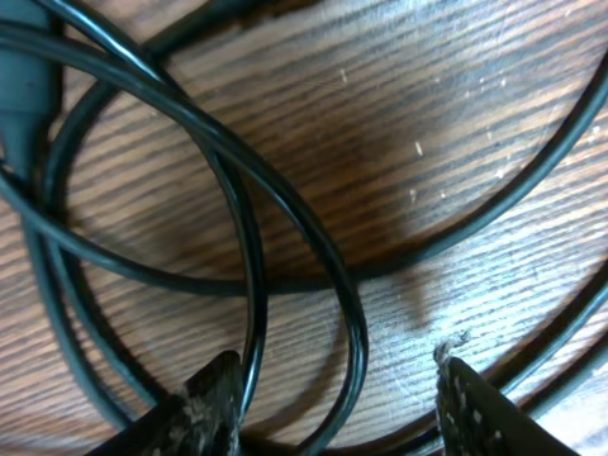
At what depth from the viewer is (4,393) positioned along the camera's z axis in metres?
0.128

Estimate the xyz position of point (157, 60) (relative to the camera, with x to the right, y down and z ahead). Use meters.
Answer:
(-0.031, -0.035, 0.090)

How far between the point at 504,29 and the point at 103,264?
4.16 inches

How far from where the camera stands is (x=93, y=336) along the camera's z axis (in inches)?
4.51

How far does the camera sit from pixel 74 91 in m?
0.095

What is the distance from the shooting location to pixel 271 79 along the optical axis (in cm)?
8.9

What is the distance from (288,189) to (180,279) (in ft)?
0.121

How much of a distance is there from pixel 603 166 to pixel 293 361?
91mm

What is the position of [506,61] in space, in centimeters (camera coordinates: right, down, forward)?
(4.2, -3.5, 8.2)

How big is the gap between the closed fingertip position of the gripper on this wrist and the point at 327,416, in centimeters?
3.2

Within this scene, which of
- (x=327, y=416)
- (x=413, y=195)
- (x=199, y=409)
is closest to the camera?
(x=199, y=409)

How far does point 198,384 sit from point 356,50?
0.072 meters

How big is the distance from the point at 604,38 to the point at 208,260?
10.1 cm

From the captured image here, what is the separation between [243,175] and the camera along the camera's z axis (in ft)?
0.319

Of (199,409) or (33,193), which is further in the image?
(33,193)

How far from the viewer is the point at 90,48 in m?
0.088

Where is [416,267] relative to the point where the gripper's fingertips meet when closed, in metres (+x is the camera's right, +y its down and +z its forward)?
(0.019, -0.024, 0.005)

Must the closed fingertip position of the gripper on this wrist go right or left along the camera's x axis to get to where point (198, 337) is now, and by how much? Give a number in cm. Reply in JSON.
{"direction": "left", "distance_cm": 3.7}

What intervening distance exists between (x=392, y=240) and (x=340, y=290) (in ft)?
0.059

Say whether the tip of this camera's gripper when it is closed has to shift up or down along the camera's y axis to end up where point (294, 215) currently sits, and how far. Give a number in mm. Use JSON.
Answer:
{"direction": "up", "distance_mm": 37}

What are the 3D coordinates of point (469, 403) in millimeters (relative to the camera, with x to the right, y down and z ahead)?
(29, 31, 70)

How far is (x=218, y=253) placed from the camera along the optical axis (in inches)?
4.12

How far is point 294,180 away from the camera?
96 millimetres

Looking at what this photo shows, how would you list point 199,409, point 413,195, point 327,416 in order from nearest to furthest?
point 199,409 < point 413,195 < point 327,416

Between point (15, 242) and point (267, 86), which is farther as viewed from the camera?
point (15, 242)

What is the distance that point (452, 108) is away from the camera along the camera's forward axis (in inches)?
3.40
